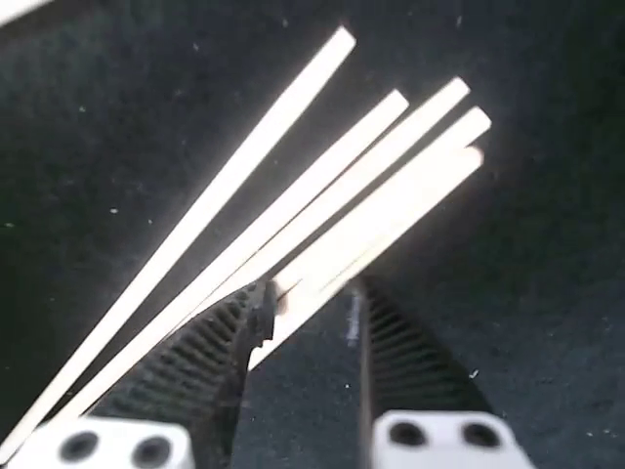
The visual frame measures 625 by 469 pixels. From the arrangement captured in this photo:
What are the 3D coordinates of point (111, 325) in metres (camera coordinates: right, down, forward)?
(-0.058, 0.029, 0.132)

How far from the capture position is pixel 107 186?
0.349 ft

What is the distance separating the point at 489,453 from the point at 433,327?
5.2 cm

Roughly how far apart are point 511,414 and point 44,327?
148mm

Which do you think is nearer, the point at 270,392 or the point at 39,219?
the point at 39,219

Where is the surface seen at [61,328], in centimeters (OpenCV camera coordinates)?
(-7.3, 3.0, 13.2)

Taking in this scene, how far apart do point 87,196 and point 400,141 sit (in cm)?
7.6

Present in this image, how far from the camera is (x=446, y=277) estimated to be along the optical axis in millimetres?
117

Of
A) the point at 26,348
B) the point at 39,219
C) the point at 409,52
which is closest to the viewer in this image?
the point at 409,52

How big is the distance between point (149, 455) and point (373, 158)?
73 millimetres

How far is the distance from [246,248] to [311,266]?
18mm

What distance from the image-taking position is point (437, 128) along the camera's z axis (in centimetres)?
9.7

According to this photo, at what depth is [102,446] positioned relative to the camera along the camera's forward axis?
0.241 ft

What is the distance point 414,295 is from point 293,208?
0.04 m

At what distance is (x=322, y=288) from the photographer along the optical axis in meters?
0.12

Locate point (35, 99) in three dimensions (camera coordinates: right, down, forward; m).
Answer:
(-0.058, -0.028, 0.095)

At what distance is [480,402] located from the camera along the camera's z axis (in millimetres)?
85

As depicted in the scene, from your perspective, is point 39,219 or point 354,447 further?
point 354,447

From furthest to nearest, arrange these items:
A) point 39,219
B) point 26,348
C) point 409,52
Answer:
point 26,348 > point 39,219 > point 409,52

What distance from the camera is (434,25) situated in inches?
3.34

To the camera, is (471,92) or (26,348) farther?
(26,348)

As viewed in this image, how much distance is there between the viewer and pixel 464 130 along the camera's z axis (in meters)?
0.10

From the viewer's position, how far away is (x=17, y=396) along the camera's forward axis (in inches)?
5.89
